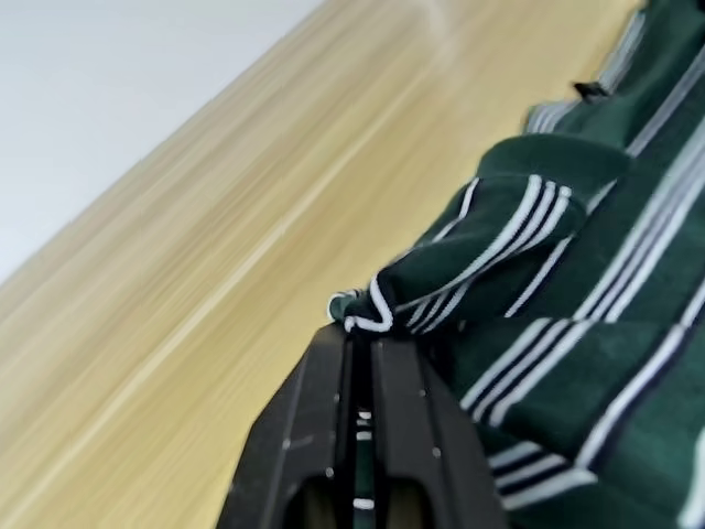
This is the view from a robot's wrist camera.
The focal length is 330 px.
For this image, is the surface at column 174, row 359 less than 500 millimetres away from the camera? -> Yep
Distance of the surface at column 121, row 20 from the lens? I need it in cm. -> Around 44.4 centimetres
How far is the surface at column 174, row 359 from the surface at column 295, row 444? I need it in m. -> Around 0.173 metres
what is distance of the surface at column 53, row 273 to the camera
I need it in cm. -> Around 40.4 centimetres
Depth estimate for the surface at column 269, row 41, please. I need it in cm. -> Around 56.1 centimetres
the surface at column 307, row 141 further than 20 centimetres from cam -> Yep
